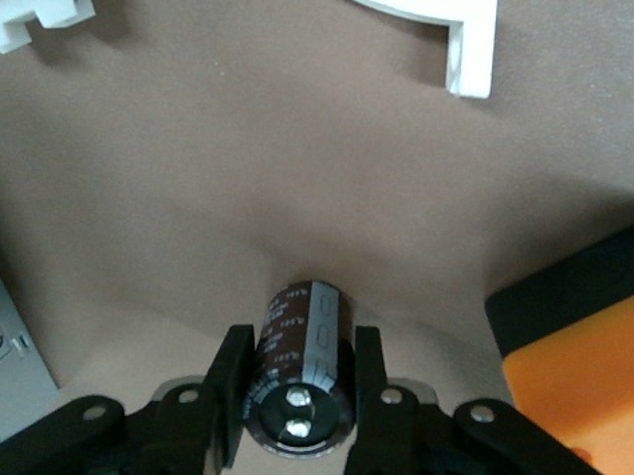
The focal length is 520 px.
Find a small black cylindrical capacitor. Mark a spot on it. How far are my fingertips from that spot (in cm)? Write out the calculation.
Where the fingertips would meet: at (302, 375), depth ≈ 16.4 cm
Small black cylindrical capacitor: at (299, 404), depth ≈ 13.5 cm
Forward = object depth − fingertip depth = 13.5 − 16.4 = -2.9 cm
Right of the fingertips ≈ 0.1 cm
Down from the fingertips ≈ -0.4 cm
Total distance = √(forward² + right² + down²) = √((-2.9)² + 0.1² + (-0.4)²) = 2.9 cm
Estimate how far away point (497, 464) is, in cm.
9.8
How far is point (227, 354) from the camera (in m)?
0.141
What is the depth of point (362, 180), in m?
0.163
